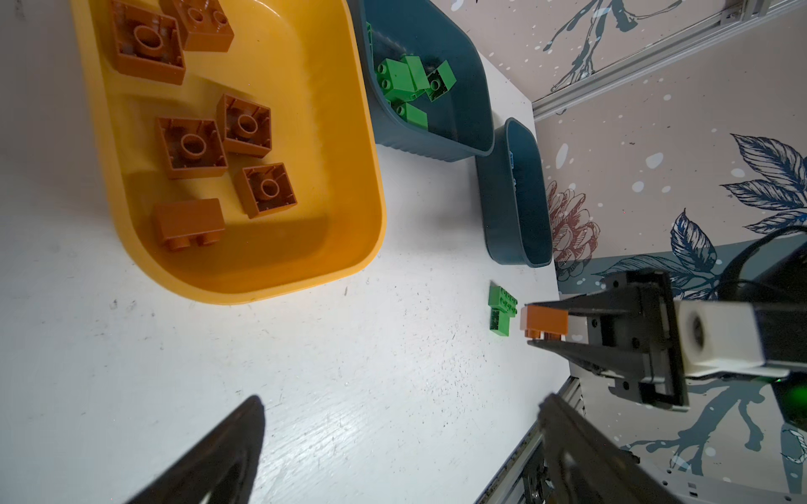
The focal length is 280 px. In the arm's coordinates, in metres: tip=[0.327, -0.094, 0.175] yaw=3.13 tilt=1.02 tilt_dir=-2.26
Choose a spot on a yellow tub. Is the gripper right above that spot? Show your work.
Yellow tub: pixel (290, 64)
Going straight down, the gripper lands at: (237, 365)
Gap right in the image ≈ 0.008 m
Gap up in the image ≈ 0.244 m
Image right, in the arm's axes = (cos(yaw), sin(yaw)) = (cos(3.13), sin(3.13)) = (-1.000, 0.012)
Image up, in the arm's axes = (-sin(yaw), cos(yaw)) = (-0.012, -1.000)
Move = gap right × image right + gap up × image up = 0.008 × (-1.000, 0.012) + 0.244 × (-0.012, -1.000) = (-0.011, -0.244) m
Target = tip + move = (0.327, -0.094) + (-0.011, -0.244) = (0.316, -0.338) m
Distance to move = √((-0.011)² + (-0.244)²) = 0.244 m
Lined up (within 0.02 m)? 0.244 ≥ 0.02, so no
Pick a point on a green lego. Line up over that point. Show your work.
Green lego: pixel (441, 77)
Going straight down, the gripper lands at: (237, 365)
Gap right in the image ≈ 0.202 m
Gap up in the image ≈ 0.338 m
Image right, in the arm's axes = (cos(yaw), sin(yaw)) = (cos(3.13), sin(3.13)) = (-1.000, 0.012)
Image up, in the arm's axes = (-sin(yaw), cos(yaw)) = (-0.012, -1.000)
Move = gap right × image right + gap up × image up = 0.202 × (-1.000, 0.012) + 0.338 × (-0.012, -1.000) = (-0.206, -0.336) m
Target = tip + move = (0.327, -0.094) + (-0.206, -0.336) = (0.121, -0.430) m
Distance to move = √((-0.206)² + (-0.336)²) = 0.394 m
Lined up before moving (within 0.02 m)? 0.394 ≥ 0.02, so no
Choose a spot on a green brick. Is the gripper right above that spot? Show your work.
Green brick: pixel (502, 301)
Going straight down, the gripper lands at: (237, 365)
Gap right in the image ≈ 0.388 m
Gap up in the image ≈ 0.061 m
Image right, in the arm's axes = (cos(yaw), sin(yaw)) = (cos(3.13), sin(3.13)) = (-1.000, 0.012)
Image up, in the arm's axes = (-sin(yaw), cos(yaw)) = (-0.012, -1.000)
Move = gap right × image right + gap up × image up = 0.388 × (-1.000, 0.012) + 0.061 × (-0.012, -1.000) = (-0.389, -0.056) m
Target = tip + move = (0.327, -0.094) + (-0.389, -0.056) = (-0.062, -0.150) m
Distance to move = √((-0.389)² + (-0.056)²) = 0.393 m
Lined up (within 0.02 m)? 0.393 ≥ 0.02, so no
